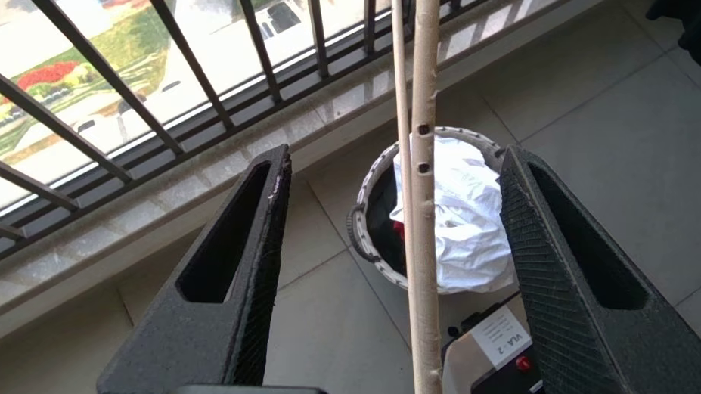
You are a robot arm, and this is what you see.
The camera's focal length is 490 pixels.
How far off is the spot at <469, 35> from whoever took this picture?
1.25 m
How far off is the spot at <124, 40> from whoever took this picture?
0.78 m
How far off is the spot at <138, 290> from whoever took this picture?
1.34 m
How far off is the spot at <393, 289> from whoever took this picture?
1.34 m
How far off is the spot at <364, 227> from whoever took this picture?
1.07 m
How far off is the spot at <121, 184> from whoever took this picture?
1.08 m
